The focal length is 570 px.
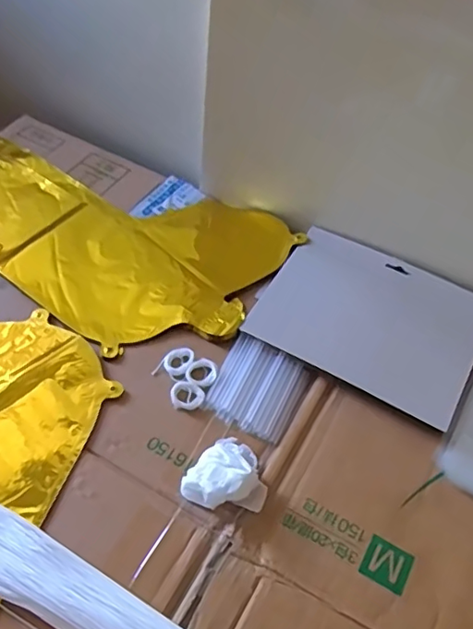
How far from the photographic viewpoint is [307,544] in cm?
41.4

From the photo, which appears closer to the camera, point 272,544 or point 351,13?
point 272,544

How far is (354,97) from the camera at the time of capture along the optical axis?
723 millimetres

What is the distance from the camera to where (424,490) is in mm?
455

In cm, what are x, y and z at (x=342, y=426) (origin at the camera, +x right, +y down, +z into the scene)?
(8.9, 9.7, 48.2)

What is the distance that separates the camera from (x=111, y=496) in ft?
1.38

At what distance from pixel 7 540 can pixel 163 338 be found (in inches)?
8.73

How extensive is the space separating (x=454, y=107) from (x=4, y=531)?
0.67 meters

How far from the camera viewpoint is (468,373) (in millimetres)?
516

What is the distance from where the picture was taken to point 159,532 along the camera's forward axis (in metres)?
0.41

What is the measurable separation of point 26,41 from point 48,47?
0.199 feet

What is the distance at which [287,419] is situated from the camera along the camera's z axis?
48.0 cm

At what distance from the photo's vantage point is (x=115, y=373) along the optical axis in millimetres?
488

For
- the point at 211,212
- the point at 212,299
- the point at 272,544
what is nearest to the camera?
the point at 272,544

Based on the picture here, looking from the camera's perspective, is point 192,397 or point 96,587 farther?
point 192,397

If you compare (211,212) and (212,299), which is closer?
(212,299)

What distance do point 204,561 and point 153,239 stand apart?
0.33 meters

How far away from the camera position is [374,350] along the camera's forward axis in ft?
1.72

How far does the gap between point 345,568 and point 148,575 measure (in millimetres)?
145

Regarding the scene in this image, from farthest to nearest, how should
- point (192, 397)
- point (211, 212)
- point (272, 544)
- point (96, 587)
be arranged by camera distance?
point (211, 212)
point (192, 397)
point (272, 544)
point (96, 587)

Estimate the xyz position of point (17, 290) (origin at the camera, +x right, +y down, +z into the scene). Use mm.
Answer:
(-211, -22, 534)

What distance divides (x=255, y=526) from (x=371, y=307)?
24.2 centimetres

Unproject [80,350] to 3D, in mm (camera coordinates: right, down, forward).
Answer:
(-138, 33, 491)
